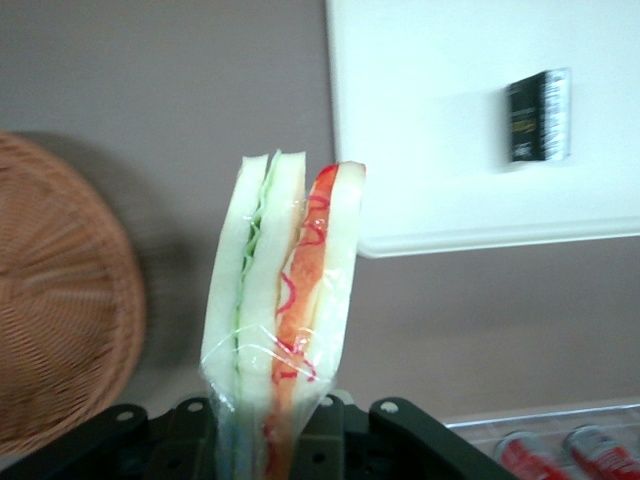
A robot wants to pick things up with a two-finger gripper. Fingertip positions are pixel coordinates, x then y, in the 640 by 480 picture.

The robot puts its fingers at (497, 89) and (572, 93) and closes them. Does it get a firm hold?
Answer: Yes

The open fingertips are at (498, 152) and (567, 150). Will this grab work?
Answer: Yes

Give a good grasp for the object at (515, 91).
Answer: [[526, 171], [532, 65]]

